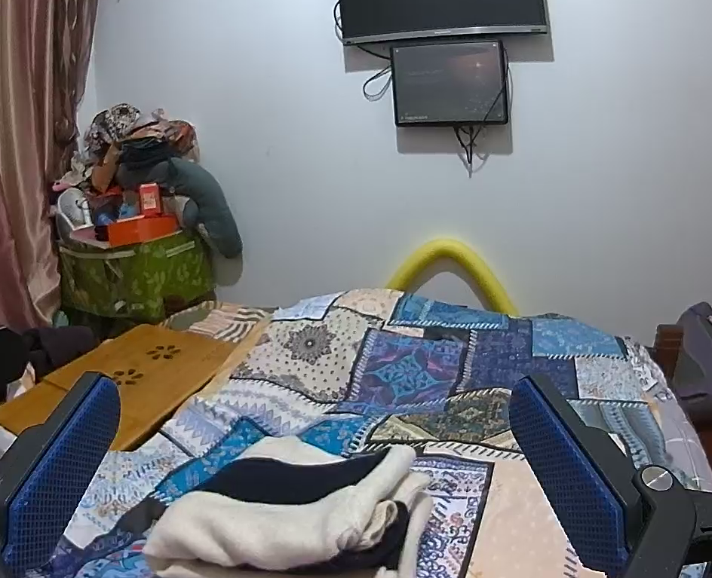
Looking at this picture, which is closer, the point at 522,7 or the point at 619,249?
the point at 522,7

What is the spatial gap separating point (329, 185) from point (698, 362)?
150.6 cm

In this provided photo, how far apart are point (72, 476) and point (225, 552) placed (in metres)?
0.290

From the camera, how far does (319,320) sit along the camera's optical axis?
0.976 metres

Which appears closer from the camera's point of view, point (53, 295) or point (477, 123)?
point (477, 123)

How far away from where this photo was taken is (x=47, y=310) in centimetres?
162.4

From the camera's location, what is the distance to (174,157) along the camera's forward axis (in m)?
1.711

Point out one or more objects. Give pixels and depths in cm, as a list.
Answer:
- grey bag (704, 362): 122.8 cm

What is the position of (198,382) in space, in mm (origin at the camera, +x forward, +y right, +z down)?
(874, -307, 189)

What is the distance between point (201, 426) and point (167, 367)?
290 millimetres

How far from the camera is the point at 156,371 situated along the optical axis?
0.906m

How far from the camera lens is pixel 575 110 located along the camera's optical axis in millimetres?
1398

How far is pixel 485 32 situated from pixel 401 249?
850mm

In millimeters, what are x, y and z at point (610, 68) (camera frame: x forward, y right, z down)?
(1309, 903, -730)

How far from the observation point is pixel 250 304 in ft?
6.638

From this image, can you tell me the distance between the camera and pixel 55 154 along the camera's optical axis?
5.750 ft

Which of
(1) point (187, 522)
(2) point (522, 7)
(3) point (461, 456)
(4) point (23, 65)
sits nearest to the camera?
(1) point (187, 522)

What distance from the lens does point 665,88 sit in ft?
4.137
